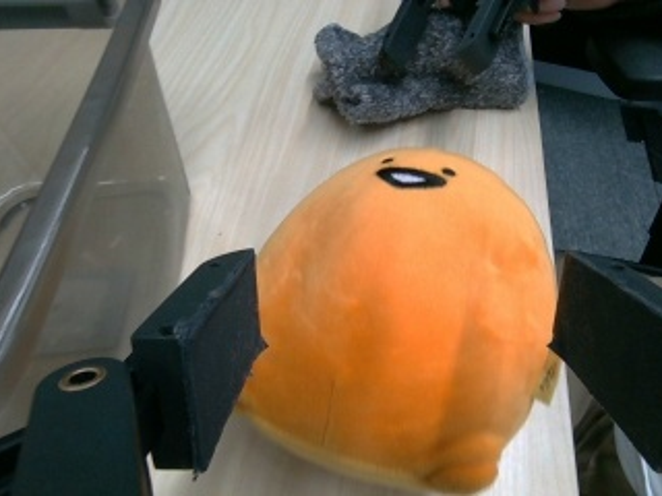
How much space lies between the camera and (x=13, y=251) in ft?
0.394

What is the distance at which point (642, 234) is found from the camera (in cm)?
106.7

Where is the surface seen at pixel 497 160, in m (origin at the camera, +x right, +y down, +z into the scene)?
(0.121, -0.064, 0.317)

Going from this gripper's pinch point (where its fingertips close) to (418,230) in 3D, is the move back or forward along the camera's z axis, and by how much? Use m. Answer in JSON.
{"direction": "forward", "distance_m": 0.041}

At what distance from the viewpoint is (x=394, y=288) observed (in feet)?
0.470

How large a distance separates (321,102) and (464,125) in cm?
11.4

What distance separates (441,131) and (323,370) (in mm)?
248

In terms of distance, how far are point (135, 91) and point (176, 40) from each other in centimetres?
25.9

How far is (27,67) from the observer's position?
12.22 inches

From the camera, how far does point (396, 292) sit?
143 mm

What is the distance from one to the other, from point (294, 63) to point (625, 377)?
0.380 meters

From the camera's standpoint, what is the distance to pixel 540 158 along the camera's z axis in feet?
1.036

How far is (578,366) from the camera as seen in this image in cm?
9.1

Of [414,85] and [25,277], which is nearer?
[25,277]

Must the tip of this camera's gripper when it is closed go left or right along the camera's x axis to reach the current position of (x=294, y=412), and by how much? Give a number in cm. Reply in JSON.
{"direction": "left", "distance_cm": 3.1}

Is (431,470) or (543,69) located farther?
(543,69)

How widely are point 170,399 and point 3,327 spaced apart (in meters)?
0.061

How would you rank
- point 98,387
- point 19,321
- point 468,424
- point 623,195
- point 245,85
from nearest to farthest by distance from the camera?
1. point 98,387
2. point 19,321
3. point 468,424
4. point 245,85
5. point 623,195

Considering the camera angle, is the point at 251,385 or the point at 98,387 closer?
the point at 98,387

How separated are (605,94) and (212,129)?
57.36 inches

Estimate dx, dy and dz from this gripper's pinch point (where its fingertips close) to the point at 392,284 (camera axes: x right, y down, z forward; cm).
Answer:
(0.1, 0.4, 3.2)

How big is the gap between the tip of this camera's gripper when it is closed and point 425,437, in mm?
56

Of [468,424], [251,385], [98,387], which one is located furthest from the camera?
[251,385]

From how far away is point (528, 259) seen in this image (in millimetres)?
163

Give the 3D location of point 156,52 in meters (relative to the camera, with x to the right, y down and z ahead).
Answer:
(-0.155, -0.175, 0.413)

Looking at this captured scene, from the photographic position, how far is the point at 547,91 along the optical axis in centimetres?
141.0

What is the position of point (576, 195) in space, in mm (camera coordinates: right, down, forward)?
(657, -141, 1149)
